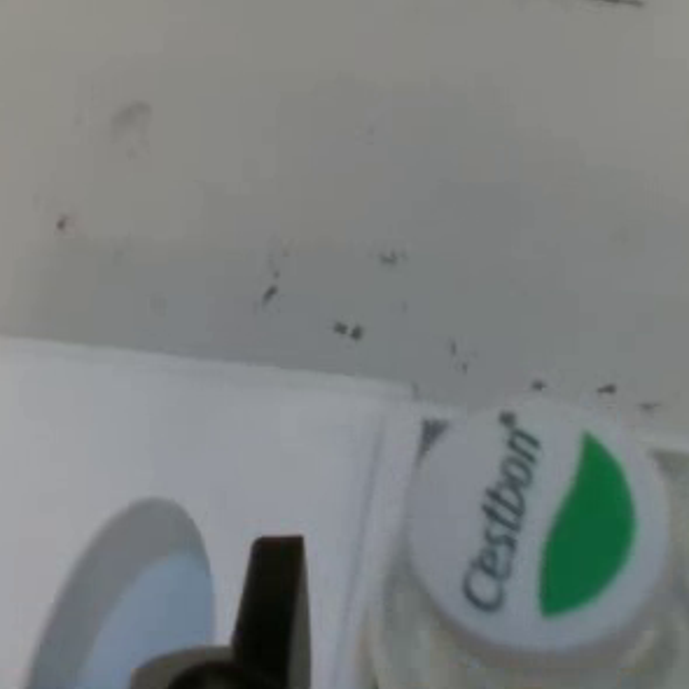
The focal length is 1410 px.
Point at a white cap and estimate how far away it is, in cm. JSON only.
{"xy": [538, 540], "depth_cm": 16.4}
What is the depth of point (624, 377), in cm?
37.5
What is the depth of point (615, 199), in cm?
39.6
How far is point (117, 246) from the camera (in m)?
0.420
